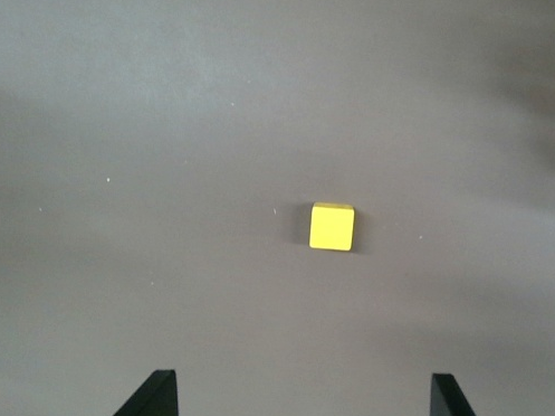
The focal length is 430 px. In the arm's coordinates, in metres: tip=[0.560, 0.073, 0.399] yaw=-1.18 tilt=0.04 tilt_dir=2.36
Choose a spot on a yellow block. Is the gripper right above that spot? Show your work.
Yellow block: at (332, 219)
Where the gripper would land: (335, 237)
Gap right in the image ≈ -0.004 m
Gap up in the image ≈ 0.021 m
Image right, in the arm's axes = (cos(yaw), sin(yaw)) = (cos(-1.18), sin(-1.18)) = (0.381, -0.925)
Image up, in the arm's axes = (-sin(yaw), cos(yaw)) = (0.925, 0.381)
Move = gap right × image right + gap up × image up = -0.004 × (0.381, -0.925) + 0.021 × (0.925, 0.381) = (0.018, 0.012) m
New position = tip + move = (0.560, 0.073) + (0.018, 0.012) = (0.578, 0.085) m
Length of the move = √(0.018² + 0.012²) = 0.022 m
Lined up (within 0.02 m)? 0.022 ≥ 0.02, so no
